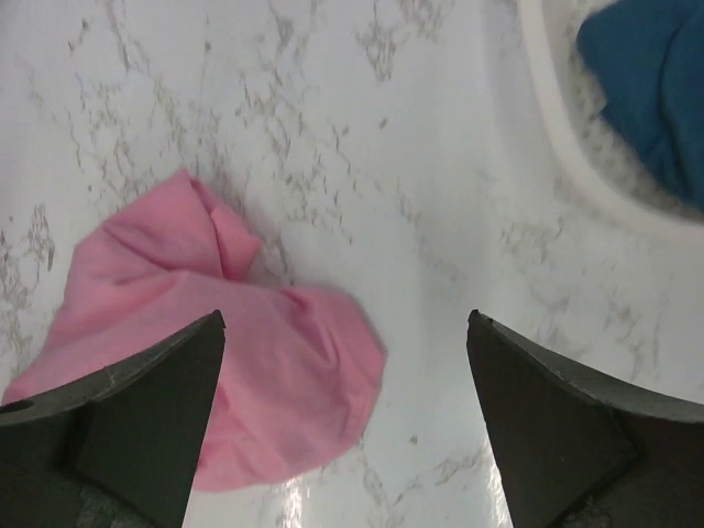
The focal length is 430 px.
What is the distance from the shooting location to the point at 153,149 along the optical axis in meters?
0.357

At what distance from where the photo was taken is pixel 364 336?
0.942ft

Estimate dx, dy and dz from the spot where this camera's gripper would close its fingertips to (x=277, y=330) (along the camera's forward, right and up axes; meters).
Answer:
(0.109, -0.041, -0.019)

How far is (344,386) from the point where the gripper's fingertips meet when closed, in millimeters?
145

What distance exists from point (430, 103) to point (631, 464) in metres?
0.287

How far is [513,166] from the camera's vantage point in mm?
290

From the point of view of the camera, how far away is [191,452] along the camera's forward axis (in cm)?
11.9

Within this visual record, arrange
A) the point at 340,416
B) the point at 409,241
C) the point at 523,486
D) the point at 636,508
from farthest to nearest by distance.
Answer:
the point at 409,241, the point at 340,416, the point at 523,486, the point at 636,508

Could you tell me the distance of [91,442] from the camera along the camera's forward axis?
0.240ft

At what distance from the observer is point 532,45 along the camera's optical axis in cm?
20.9

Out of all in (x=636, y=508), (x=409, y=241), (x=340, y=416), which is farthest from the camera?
(x=409, y=241)

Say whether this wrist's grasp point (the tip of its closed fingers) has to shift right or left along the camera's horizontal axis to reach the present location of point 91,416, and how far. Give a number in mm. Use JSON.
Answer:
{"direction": "left", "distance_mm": 42}

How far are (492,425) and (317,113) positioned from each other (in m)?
0.269

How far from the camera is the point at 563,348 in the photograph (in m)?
0.268

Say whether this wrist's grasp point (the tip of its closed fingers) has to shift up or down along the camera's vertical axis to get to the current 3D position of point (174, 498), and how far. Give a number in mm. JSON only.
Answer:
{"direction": "down", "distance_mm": 38}

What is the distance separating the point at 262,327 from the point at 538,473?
7.30 inches

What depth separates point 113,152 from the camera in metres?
0.365

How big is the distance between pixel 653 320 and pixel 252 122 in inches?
12.24

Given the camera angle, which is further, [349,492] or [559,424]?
[349,492]

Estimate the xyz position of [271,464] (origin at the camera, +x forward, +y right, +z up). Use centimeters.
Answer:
(26.9, -5.0, -12.6)

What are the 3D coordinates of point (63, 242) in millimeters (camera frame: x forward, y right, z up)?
(363, -245, 19)

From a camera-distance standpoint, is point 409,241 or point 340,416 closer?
point 340,416

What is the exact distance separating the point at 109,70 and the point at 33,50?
93mm

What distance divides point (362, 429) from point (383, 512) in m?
0.053

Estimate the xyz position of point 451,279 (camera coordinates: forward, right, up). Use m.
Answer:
(0.289, 0.068, -0.010)

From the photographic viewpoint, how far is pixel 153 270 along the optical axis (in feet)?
0.864

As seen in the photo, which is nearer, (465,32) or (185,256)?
(185,256)
